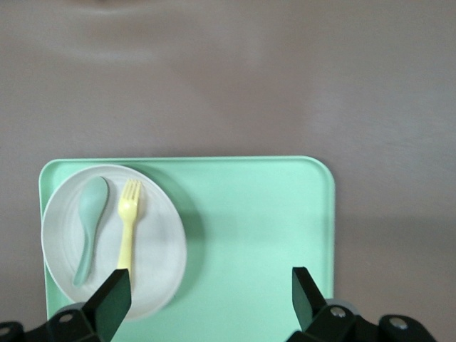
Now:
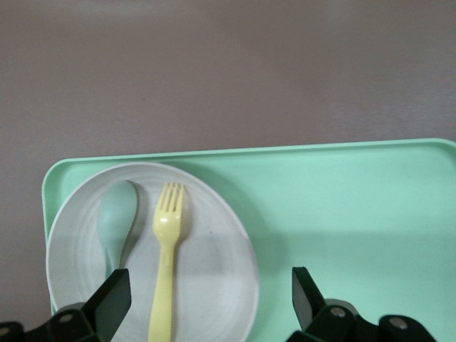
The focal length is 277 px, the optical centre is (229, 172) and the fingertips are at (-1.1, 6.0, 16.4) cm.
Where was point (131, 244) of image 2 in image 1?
[103, 222]
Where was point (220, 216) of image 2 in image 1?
[165, 204]
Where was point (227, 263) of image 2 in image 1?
[168, 236]
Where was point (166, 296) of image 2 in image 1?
[127, 259]
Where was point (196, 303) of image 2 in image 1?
[147, 264]
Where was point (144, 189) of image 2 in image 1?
[113, 183]
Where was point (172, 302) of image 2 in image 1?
[131, 263]
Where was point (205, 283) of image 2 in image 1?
[154, 250]
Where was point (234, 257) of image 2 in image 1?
[173, 232]
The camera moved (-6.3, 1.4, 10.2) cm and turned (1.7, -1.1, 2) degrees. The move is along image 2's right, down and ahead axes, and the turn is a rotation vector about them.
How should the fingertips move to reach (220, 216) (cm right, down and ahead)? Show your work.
Same point in image 1: (165, 204)
Lens distortion: small
With the camera's turn undone = (165, 204) rotated by (-1.7, 1.1, -2) degrees = (172, 214)
Disparity in x = 172 − 220 = -48 px
Pixels from centre = 172 − 229 = -57 px
Depth = (focal length × move right − pixels from centre × move ahead) ÷ disparity = (277 × (-6.3) − (-57) × 10.2) ÷ (-48) = (-1745.1 − (-581.4)) ÷ (-48) = -1163.7 ÷ (-48) = 24.2 cm
Right of the camera = (x − centre x) × depth ÷ focal length = (220 − 229) × 24.2 ÷ 277 = -0.8 cm
Down from the camera = (y − centre y) × depth ÷ focal length = (216 − 172) × 24.2 ÷ 277 = 3.8 cm
Offset = (right, down, depth) − fingertips = (-0.8, 3.8, 24.2) − (-1.1, 6.0, 16.4) = (0.3, -2.2, 7.8) cm
Is that point where the fingertips would close? no
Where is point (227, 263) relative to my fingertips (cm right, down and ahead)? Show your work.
Same point in image 1: (168, 236)
Lens distortion: small
With the camera's turn undone = (168, 236) rotated by (-1.7, 1.1, -2) degrees = (176, 246)
Disparity in x = 176 − 227 = -51 px
Pixels from centre = 176 − 229 = -53 px
Depth = (focal length × move right − pixels from centre × move ahead) ÷ disparity = (277 × (-6.3) − (-53) × 10.2) ÷ (-51) = (-1745.1 − (-540.6)) ÷ (-51) = -1204.5 ÷ (-51) = 23.6 cm
Right of the camera = (x − centre x) × depth ÷ focal length = (227 − 229) × 23.6 ÷ 277 = -0.2 cm
Down from the camera = (y − centre y) × depth ÷ focal length = (263 − 172) × 23.6 ÷ 277 = 7.8 cm
Offset = (right, down, depth) − fingertips = (-0.2, 7.8, 23.6) − (-1.1, 6.0, 16.4) = (0.9, 1.8, 7.2) cm
Is that point where the fingertips would close? no
